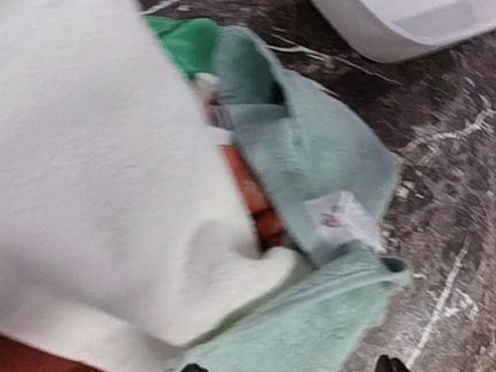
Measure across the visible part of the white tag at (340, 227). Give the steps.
Physical size ~ 2.9 cm
Opposite edges: (320, 237), (370, 215)
Apparent size = sqrt((370 - 320)**2 + (237 - 215)**2) = 55 px
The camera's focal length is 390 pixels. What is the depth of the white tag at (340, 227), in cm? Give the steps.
Depth = focal length * physical size / apparent size = 390 * 2.9 / 55 = 20.6 cm
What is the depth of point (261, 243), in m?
0.211
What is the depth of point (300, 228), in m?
0.200
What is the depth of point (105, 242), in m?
0.152
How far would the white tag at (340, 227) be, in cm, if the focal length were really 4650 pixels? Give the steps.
Depth = focal length * physical size / apparent size = 4650 * 2.9 / 55 = 245.2 cm
